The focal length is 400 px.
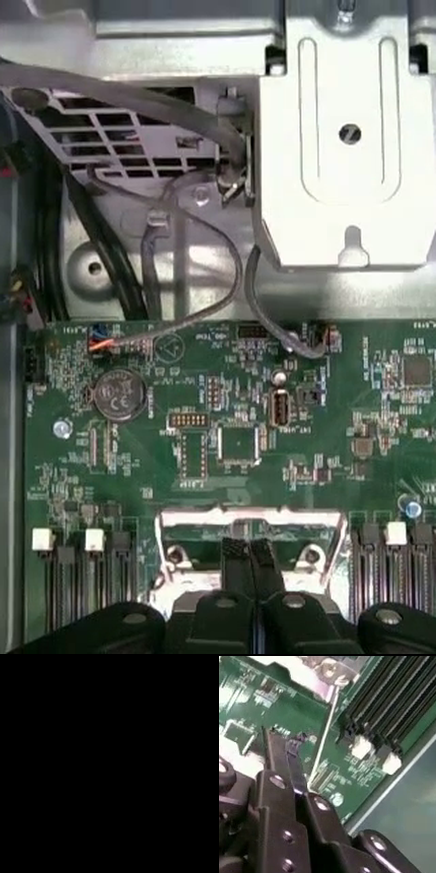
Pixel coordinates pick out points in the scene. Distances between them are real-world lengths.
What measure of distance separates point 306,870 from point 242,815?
3.4cm

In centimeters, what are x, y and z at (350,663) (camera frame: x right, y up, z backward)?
(1.0, 4.9, -20.5)

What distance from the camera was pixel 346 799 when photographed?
0.25 metres

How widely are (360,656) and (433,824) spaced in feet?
0.29

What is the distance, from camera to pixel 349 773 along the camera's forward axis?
9.55 inches

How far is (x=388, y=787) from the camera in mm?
245

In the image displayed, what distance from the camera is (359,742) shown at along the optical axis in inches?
8.44

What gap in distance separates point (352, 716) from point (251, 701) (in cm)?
5.4

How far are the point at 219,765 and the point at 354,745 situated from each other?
0.376 feet

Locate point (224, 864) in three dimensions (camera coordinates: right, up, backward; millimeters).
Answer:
(-21, -21, -82)

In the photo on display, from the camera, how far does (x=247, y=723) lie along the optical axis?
0.704ft

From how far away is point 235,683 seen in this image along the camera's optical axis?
202 mm

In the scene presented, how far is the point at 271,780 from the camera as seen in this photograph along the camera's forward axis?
0.396 feet

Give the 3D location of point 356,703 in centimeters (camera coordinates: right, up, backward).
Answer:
(1.4, 3.1, -21.5)

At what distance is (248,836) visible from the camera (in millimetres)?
95

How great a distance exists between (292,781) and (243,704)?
9.1 centimetres

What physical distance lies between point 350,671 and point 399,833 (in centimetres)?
8.7

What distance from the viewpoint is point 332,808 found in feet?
0.43
